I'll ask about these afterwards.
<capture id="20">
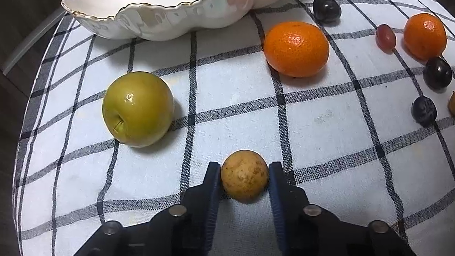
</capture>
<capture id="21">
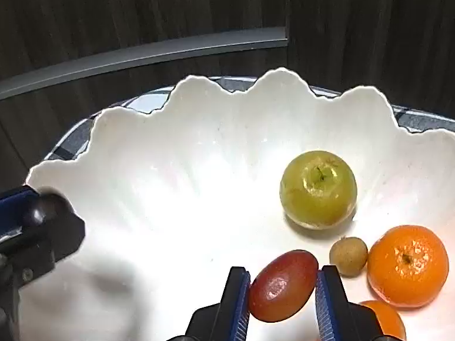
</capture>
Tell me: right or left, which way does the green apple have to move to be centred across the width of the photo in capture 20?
right
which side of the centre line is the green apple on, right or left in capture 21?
right
